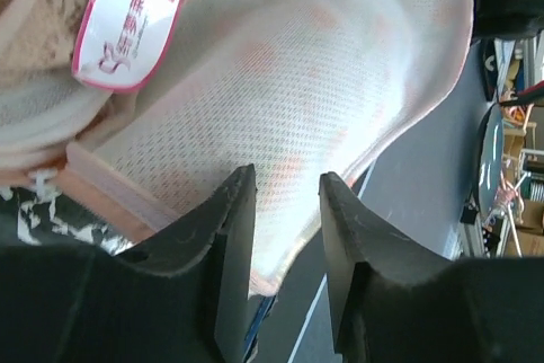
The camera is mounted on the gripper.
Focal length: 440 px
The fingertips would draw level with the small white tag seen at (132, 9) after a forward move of 50 millimetres.
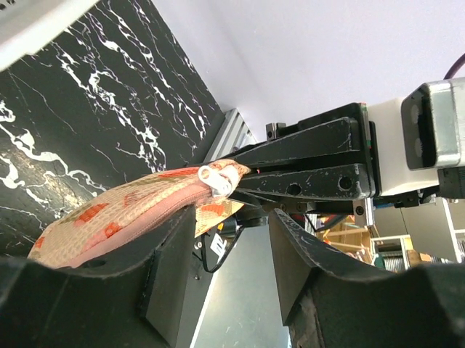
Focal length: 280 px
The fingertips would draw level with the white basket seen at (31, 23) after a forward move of 179 millimetres.
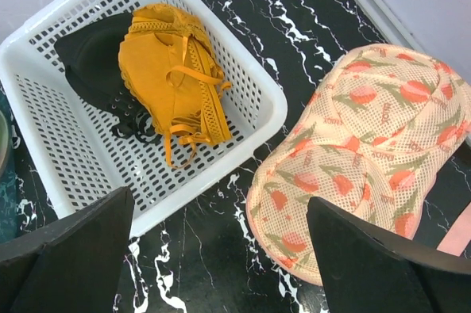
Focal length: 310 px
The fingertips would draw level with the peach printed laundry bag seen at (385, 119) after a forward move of 172 millimetres.
